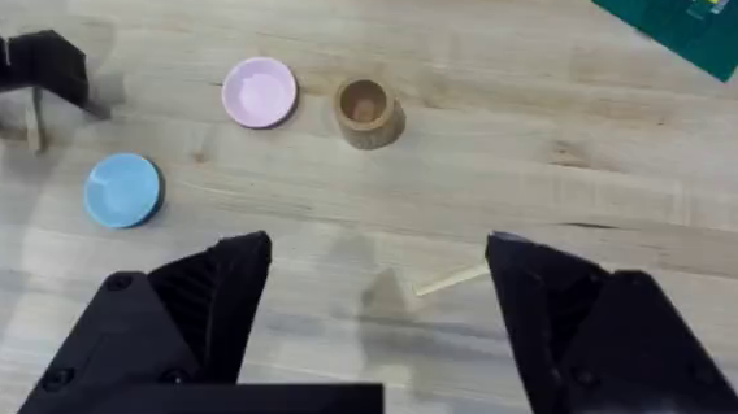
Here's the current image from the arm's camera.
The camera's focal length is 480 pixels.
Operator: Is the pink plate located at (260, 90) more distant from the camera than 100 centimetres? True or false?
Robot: False.
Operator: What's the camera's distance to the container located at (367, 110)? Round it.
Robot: ~48 centimetres.
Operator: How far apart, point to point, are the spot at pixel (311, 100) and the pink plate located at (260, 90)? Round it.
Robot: ~6 centimetres.
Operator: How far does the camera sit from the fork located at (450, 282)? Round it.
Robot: ~46 centimetres.
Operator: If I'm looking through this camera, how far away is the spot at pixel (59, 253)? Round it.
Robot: ~50 centimetres.
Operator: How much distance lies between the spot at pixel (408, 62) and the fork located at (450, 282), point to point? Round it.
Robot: ~24 centimetres.
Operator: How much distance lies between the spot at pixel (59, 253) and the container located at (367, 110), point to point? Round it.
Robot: ~35 centimetres.
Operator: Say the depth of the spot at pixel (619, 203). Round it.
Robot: ~46 centimetres.
